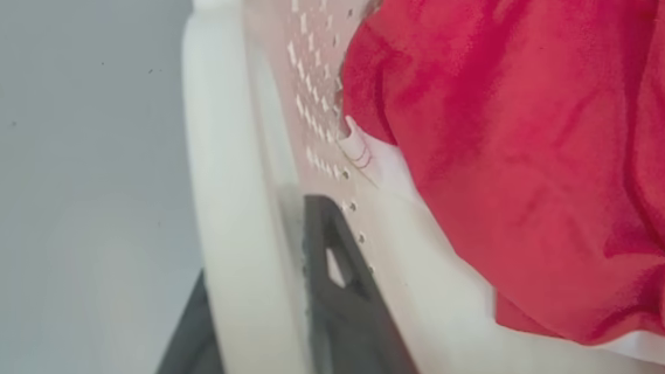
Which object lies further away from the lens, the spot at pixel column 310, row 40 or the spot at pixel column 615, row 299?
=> That would be the spot at pixel column 615, row 299.
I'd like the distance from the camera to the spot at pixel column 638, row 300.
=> It's about 0.197 meters away.
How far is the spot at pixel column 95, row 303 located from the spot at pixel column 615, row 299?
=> Just about 0.185 meters.
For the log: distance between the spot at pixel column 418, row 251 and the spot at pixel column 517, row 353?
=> Roughly 0.052 meters in a straight line.
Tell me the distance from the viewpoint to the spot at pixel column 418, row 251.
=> That's 0.214 meters.
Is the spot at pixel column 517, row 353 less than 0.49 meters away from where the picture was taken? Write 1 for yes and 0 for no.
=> 1
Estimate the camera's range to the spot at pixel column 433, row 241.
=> Depth: 0.214 meters.
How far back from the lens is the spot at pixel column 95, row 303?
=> Close to 0.216 meters.
